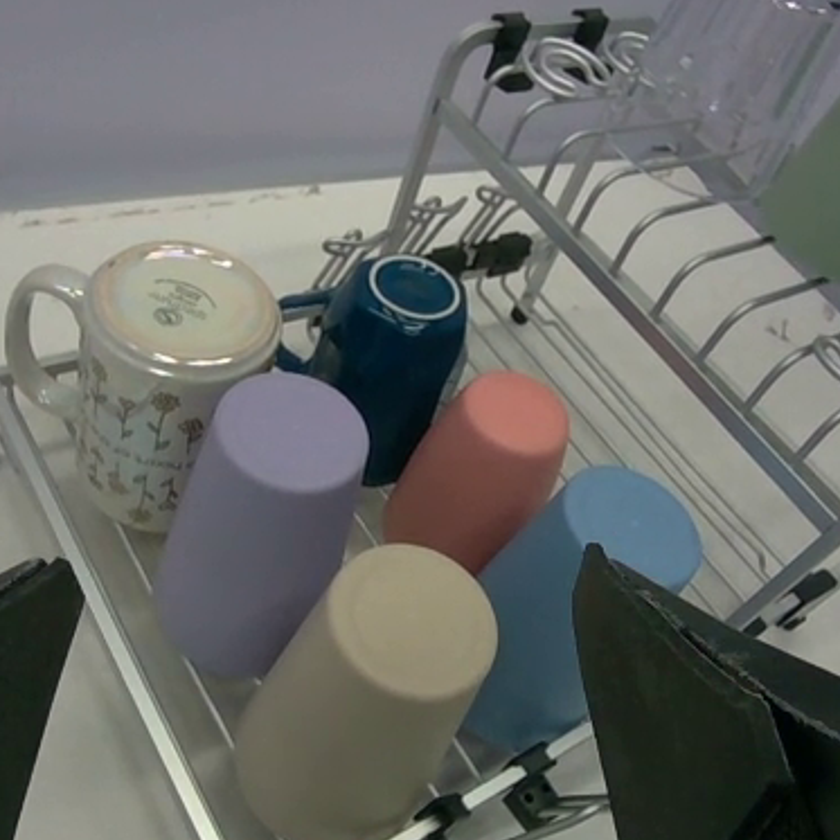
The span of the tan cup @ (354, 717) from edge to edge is 2.6 inches.
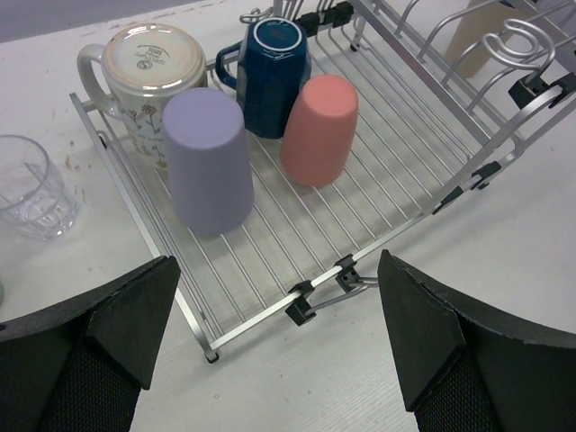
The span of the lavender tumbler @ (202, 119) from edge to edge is 2.5 inches.
